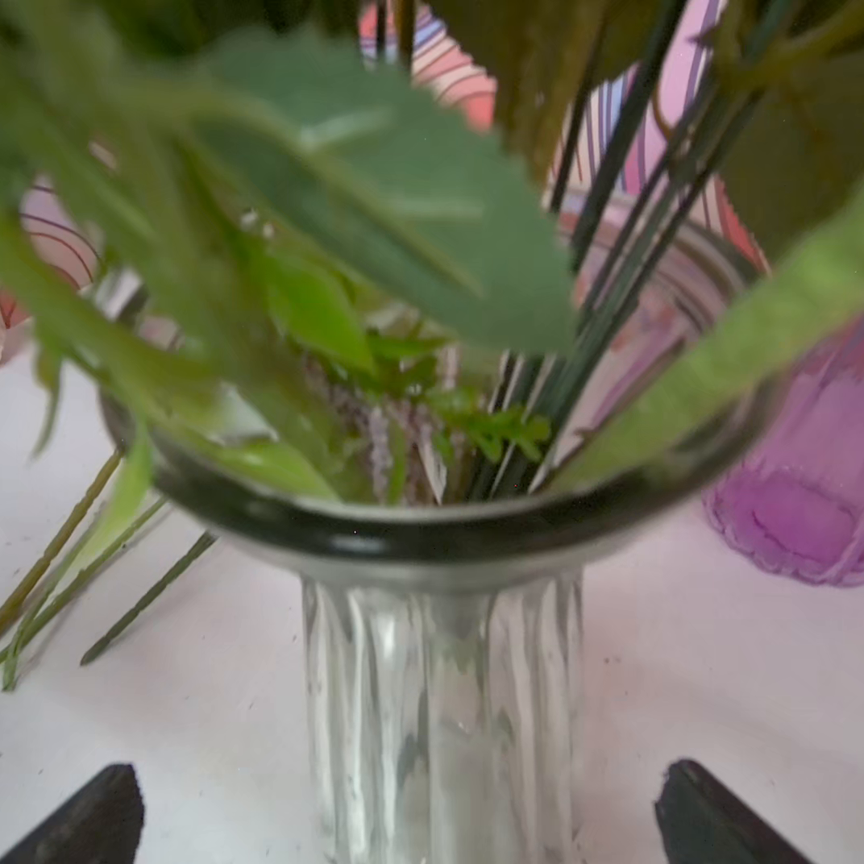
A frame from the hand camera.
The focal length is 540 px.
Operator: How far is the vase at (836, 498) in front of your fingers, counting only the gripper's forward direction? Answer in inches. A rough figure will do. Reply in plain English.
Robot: About 6 inches along the axis.
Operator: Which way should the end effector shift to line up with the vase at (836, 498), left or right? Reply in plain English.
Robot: The vase at (836, 498)? right.
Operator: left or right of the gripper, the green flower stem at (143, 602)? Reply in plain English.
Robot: Looks like left.
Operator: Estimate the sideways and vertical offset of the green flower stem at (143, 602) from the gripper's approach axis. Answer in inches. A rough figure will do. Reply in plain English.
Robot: You'd move 6 inches left and 4 inches down.
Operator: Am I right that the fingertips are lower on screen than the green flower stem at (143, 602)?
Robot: Yes.
